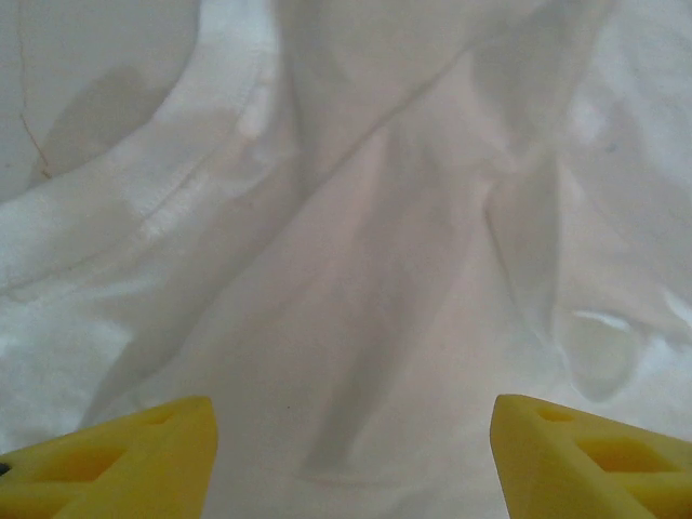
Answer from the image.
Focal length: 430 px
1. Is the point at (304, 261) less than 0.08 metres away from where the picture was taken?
no
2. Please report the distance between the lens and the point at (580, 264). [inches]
Maybe 7 inches.
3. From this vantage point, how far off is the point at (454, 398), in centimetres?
Looks like 16 centimetres.
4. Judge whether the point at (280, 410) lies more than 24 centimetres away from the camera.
no
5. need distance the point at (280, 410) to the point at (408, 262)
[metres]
My estimate is 0.07 metres.
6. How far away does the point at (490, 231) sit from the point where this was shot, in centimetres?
The camera is 17 centimetres from the point at (490, 231).
